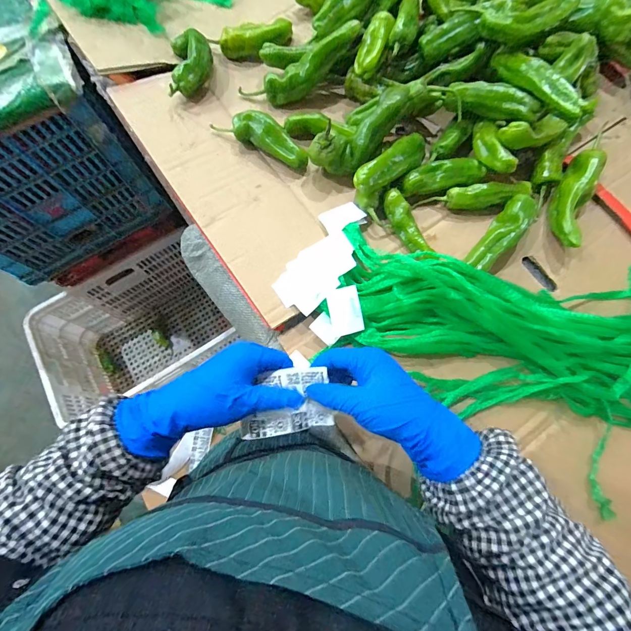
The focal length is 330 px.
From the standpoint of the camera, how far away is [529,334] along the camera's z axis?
0.41 meters

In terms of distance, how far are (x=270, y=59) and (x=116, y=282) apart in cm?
90.3

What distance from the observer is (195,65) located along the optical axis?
528mm

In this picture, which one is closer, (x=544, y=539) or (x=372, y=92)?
(x=544, y=539)

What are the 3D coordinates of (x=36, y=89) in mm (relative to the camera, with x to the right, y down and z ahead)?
(-494, -401, 592)

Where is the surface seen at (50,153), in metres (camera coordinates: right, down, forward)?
(-0.556, -0.339, 0.700)

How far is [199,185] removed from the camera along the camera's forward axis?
49.9 centimetres

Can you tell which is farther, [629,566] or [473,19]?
[473,19]

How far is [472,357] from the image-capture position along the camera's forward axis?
1.425 ft

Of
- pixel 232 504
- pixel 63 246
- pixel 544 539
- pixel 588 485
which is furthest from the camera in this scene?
pixel 63 246

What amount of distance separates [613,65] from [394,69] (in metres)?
0.37

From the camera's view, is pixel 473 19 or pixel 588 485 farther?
pixel 473 19

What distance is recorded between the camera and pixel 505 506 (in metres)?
0.26

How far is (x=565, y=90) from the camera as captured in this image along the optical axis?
1.350ft

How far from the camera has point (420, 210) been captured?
1.671ft

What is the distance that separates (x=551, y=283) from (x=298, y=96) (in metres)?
0.49

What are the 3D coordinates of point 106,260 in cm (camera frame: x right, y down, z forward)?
(-65.3, -17.1, 104.2)

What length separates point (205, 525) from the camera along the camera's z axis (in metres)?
0.19

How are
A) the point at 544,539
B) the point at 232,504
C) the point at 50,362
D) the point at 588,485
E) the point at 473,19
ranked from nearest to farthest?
the point at 232,504
the point at 544,539
the point at 588,485
the point at 473,19
the point at 50,362

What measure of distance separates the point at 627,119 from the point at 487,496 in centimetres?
65.1

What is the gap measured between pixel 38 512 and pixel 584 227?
2.360 ft

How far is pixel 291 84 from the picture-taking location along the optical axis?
52.8 cm

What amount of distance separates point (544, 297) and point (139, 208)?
3.263ft
